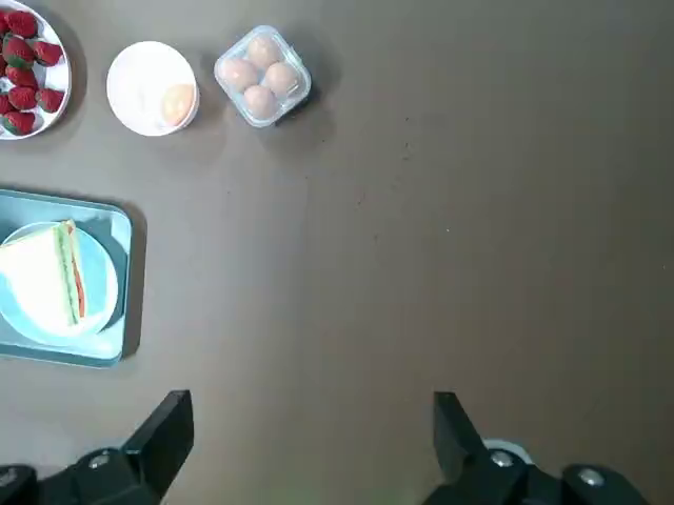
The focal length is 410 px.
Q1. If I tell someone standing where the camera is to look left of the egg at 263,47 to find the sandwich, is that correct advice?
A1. yes

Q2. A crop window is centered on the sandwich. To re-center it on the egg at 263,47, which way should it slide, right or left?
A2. right

